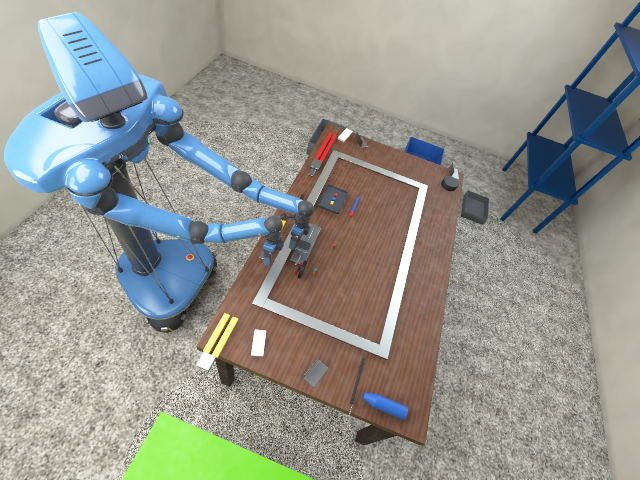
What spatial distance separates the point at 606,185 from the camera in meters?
3.23

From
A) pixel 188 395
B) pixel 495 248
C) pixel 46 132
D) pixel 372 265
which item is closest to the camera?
pixel 46 132

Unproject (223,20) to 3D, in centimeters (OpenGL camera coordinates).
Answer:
(-105.7, 240.5, -378.2)

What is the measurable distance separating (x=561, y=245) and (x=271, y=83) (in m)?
3.43

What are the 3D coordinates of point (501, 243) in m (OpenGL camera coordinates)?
(1.643, -0.032, -3.126)

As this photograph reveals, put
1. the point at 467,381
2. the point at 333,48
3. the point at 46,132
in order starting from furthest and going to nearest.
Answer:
the point at 333,48, the point at 467,381, the point at 46,132

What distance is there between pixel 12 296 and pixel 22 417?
29.74 inches

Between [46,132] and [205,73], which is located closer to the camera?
[46,132]

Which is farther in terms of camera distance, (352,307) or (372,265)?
(372,265)

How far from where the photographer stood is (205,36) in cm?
366.3

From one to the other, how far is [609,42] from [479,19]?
3.250ft

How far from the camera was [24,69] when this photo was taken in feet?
6.79

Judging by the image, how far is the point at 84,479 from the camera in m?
1.72

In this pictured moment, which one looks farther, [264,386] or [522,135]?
[522,135]

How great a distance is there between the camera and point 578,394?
242.9cm

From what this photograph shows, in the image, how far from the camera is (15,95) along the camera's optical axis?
2078mm

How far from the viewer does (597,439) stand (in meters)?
2.27

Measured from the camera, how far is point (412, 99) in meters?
3.73

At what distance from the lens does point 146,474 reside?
1381 mm

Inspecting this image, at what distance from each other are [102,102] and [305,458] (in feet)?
6.41

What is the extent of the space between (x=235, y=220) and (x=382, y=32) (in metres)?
2.32

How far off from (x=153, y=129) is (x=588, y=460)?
3107mm

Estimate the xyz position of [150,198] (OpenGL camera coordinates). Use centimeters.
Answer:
(-134.7, 33.0, -274.3)
